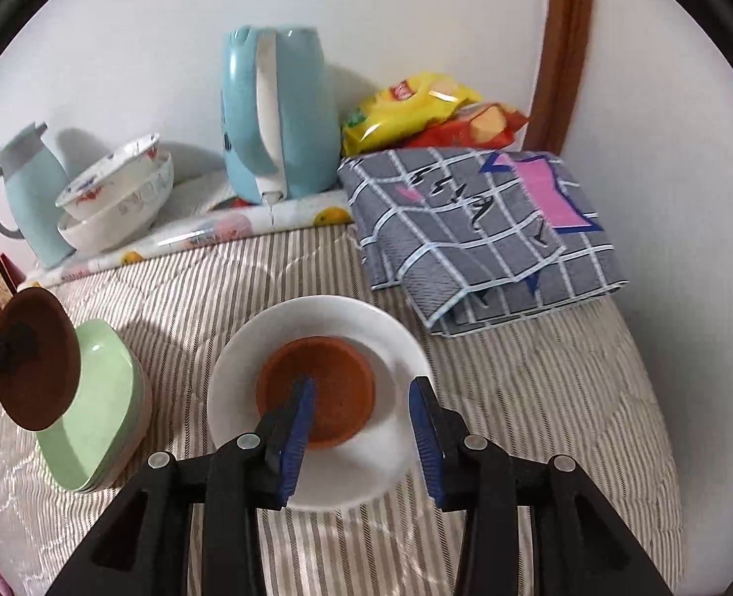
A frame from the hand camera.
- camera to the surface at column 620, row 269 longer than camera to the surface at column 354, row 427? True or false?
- true
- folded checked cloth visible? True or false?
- true
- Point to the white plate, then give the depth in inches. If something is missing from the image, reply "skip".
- column 390, row 444, 5.9 inches
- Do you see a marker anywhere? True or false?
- false
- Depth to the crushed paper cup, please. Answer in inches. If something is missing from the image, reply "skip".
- skip
